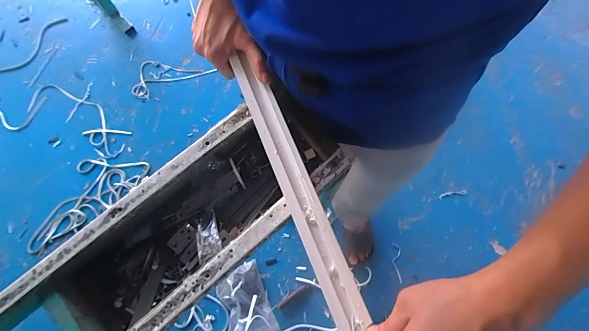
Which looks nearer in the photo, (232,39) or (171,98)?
(232,39)

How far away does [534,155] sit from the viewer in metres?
1.308

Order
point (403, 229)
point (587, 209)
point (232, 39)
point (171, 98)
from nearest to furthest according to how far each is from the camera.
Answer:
point (587, 209) → point (232, 39) → point (403, 229) → point (171, 98)

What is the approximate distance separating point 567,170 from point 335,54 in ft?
4.688

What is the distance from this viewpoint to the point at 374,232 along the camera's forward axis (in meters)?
1.223

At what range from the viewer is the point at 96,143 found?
4.436ft

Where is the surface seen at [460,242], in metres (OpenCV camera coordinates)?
(0.635, 0.294, 1.223)

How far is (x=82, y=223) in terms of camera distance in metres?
1.265

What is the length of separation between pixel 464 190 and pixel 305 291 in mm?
730

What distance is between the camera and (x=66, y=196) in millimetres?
1300

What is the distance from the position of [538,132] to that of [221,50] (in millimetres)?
1433

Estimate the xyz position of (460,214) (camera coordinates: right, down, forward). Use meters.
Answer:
(0.646, 0.193, 1.248)

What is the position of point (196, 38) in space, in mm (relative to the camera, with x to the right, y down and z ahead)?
(-133, -173, 438)

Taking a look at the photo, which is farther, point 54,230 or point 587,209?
point 54,230

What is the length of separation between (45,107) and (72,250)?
1309 millimetres

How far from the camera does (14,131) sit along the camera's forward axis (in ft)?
4.445

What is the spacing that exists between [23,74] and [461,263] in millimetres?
1987

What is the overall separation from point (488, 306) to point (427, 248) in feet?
3.518

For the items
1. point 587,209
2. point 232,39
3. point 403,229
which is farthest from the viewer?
point 403,229

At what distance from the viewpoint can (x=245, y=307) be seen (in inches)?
43.88

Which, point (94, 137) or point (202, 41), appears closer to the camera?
point (202, 41)

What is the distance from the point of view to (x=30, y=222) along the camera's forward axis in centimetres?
126.6

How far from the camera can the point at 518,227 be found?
122.4cm
